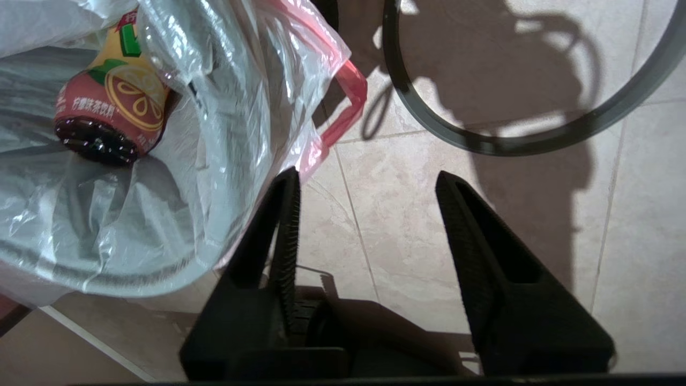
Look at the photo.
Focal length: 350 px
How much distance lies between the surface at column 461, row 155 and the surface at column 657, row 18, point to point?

approx. 19.9 cm

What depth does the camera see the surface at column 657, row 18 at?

approx. 28.4 cm

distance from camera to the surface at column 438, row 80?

approx. 35.9 cm

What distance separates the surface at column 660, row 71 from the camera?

approx. 30.4 cm

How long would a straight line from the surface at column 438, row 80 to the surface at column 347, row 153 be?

approx. 13.8 cm

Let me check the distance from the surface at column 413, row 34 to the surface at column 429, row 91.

approx. 6.0 cm

